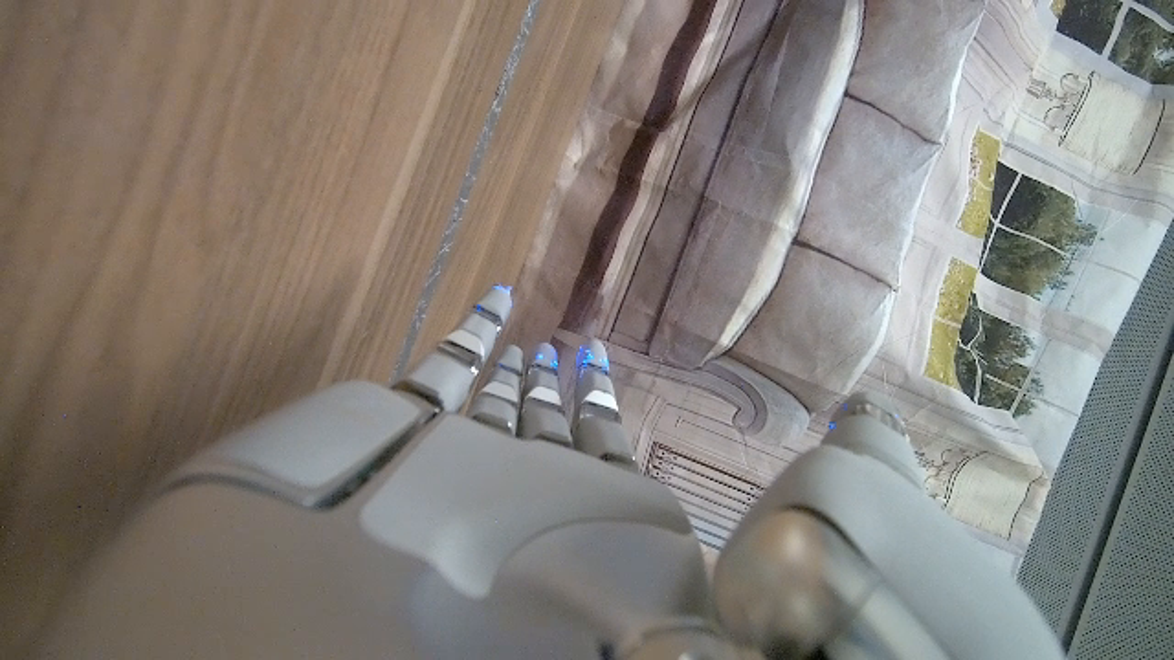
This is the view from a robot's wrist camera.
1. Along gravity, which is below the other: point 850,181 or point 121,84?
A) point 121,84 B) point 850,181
A
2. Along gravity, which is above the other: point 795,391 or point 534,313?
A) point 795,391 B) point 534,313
A
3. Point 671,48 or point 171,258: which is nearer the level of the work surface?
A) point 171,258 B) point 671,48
A
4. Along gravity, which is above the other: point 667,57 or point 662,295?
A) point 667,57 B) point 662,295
B
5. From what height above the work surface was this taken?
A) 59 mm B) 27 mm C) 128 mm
C
